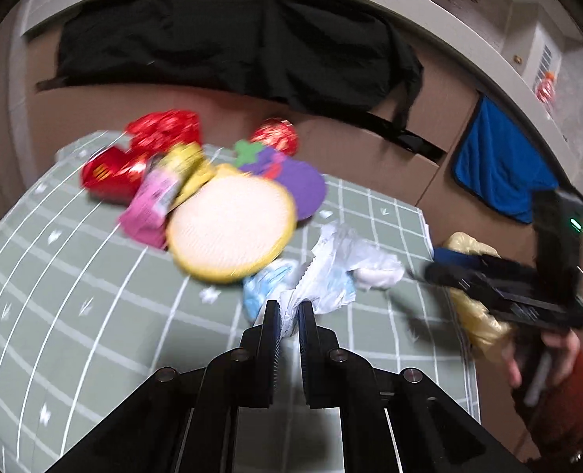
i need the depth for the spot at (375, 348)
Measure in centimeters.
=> The camera is 18.2 cm from the spot at (375, 348).
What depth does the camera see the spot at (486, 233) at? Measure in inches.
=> Estimated at 16.6 in.
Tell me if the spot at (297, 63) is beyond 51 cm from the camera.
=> Nope
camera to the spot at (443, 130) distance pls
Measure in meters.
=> The spot at (443, 130) sits about 0.302 m away.
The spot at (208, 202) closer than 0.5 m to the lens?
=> Yep
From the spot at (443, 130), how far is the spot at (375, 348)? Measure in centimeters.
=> About 33.6 cm, straight-line.
